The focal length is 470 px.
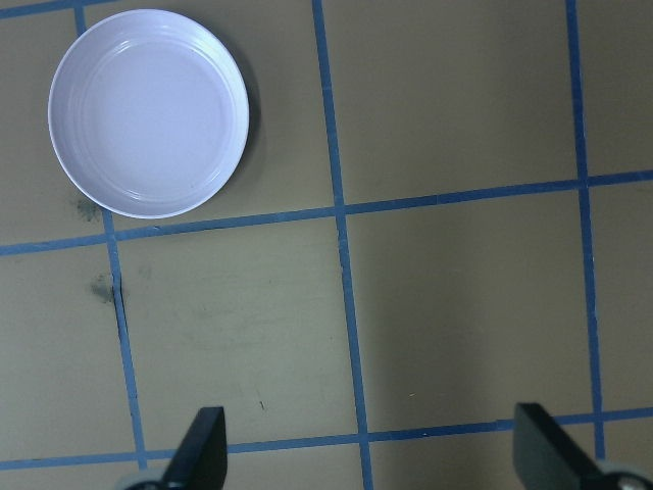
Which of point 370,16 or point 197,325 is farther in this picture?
point 197,325

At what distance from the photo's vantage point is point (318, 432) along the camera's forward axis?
1.616ft

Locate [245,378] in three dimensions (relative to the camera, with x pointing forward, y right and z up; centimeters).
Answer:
(49.2, -9.1, -14.2)

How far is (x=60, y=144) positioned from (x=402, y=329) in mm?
385

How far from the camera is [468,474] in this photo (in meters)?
0.49

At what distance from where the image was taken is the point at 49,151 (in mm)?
485

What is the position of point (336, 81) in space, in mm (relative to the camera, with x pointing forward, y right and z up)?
(464, 4, 158)

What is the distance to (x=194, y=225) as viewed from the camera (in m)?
0.48

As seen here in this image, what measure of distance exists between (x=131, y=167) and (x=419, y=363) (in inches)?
13.95

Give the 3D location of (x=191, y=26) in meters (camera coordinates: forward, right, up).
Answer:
(0.447, -0.134, 0.205)

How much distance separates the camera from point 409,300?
0.48m

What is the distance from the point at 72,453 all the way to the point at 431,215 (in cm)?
45.9

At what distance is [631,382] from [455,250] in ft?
0.73

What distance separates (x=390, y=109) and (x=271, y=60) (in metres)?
0.13

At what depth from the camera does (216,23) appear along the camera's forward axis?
0.47 m

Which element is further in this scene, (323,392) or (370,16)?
(323,392)

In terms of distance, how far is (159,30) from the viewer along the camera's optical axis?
18.00 inches

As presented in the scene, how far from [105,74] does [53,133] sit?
77mm

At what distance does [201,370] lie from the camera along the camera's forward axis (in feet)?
1.62

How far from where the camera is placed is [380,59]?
1.511 ft
